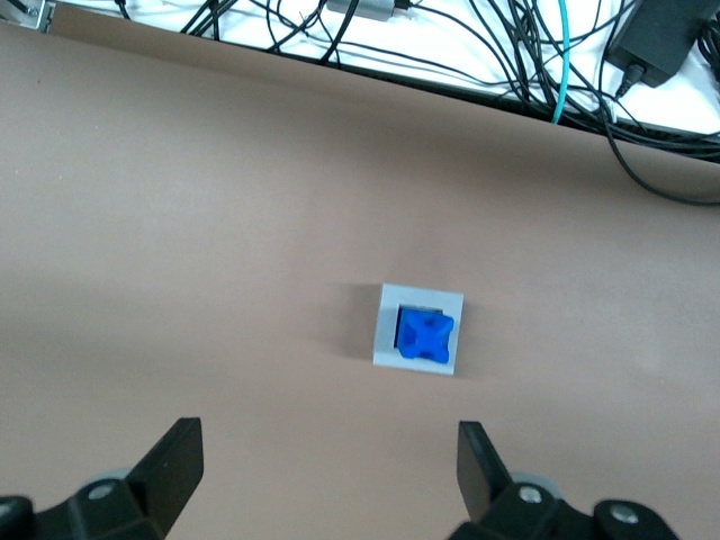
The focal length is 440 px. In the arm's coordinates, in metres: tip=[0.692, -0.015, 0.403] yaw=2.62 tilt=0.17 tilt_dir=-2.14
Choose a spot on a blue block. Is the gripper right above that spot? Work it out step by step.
Blue block: pixel (423, 331)
Where the gripper would land: (358, 326)
Offset right in the picture ≈ 0.071 m
Offset up in the picture ≈ 0.001 m
Picture right, in the arm's axes = (cos(yaw), sin(yaw)) = (cos(2.62), sin(2.62)) = (-0.867, 0.498)
Picture up, in the arm's axes = (-sin(yaw), cos(yaw)) = (-0.498, -0.867)
Move = offset right * picture right + offset up * picture up = 0.071 * (-0.867, 0.498) + 0.001 * (-0.498, -0.867) = (-0.062, 0.034) m
Target = tip + move = (0.692, -0.015) + (-0.062, 0.034) = (0.630, 0.019) m
Distance to move = sqrt((-0.062)^2 + 0.034^2) = 0.071 m
Lined up (within 0.02 m)? 0.071 >= 0.02, so no
